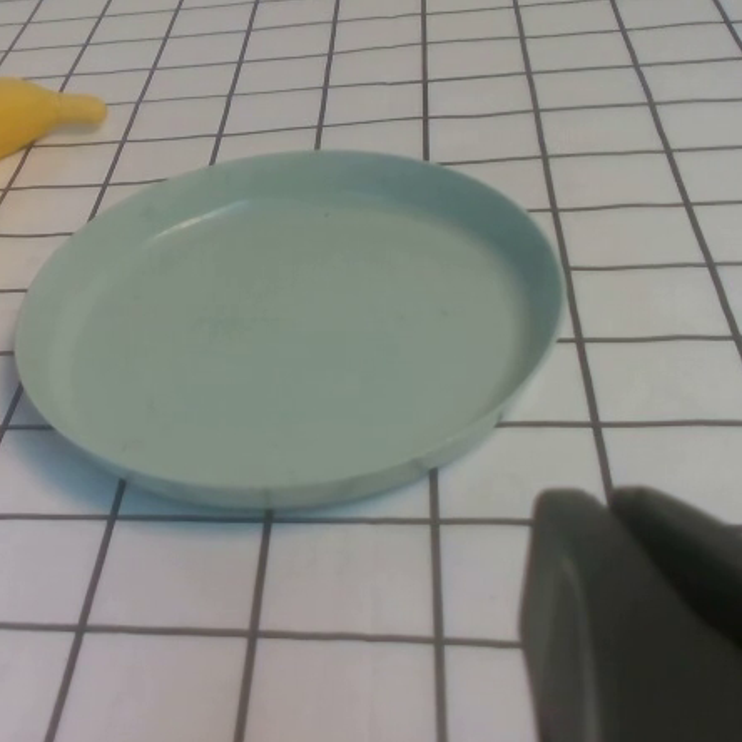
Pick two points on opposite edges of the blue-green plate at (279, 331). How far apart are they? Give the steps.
Physical span: about 18.5 cm
Edges: (17, 330), (557, 330)
Apparent span = 557 - 17 = 540 px
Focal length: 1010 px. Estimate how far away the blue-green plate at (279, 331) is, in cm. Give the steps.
Distance from the camera = focal length * physical span / apparent span = 1010 * 18.5 / 540 = 34.6 cm
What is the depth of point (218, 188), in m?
0.429
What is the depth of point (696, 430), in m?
0.308
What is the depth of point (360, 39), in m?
0.556
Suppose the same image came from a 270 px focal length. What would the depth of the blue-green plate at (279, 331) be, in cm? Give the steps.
Distance from the camera = focal length * physical span / apparent span = 270 * 18.5 / 540 = 9.2 cm
